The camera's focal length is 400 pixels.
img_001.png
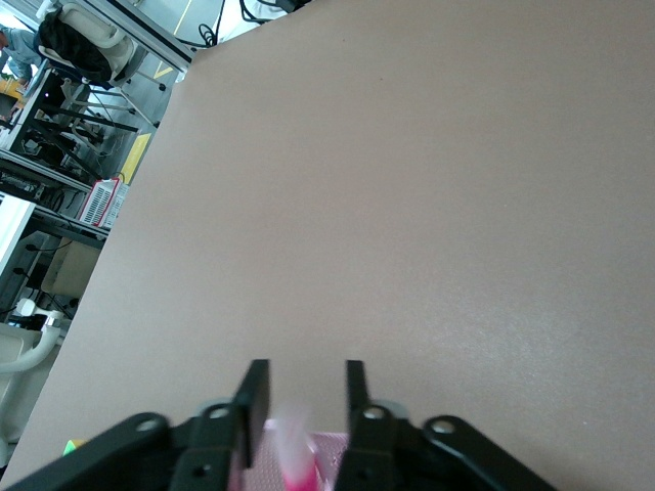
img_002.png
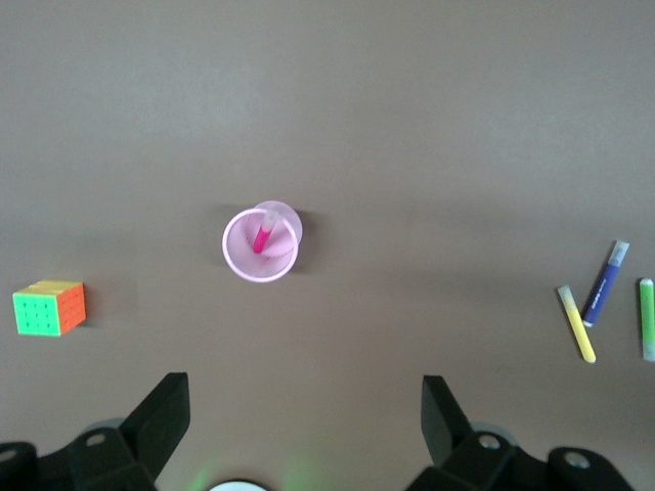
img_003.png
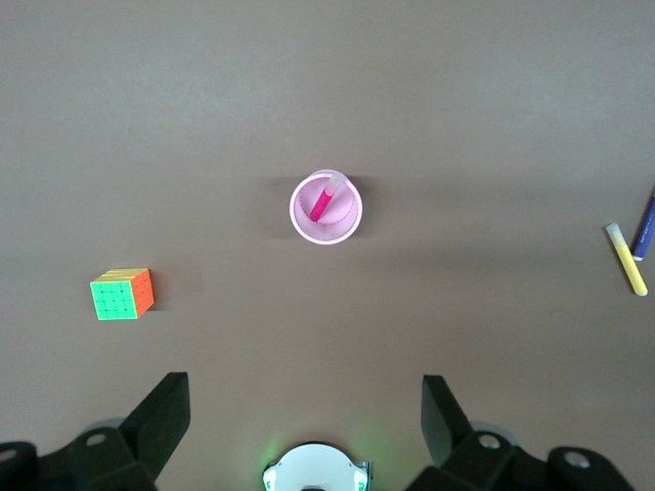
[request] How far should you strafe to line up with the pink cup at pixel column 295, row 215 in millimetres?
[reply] left: 35 mm
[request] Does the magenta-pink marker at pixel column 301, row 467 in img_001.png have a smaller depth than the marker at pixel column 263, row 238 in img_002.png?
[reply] yes
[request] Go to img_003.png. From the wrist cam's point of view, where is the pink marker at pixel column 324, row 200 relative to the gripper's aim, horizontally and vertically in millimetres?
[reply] right: 2 mm, then up: 96 mm
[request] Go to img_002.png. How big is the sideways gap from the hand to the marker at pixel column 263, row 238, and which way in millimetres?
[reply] left: 76 mm
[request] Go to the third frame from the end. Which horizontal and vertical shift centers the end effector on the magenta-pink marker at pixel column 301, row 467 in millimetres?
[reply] left: 9 mm, then down: 85 mm
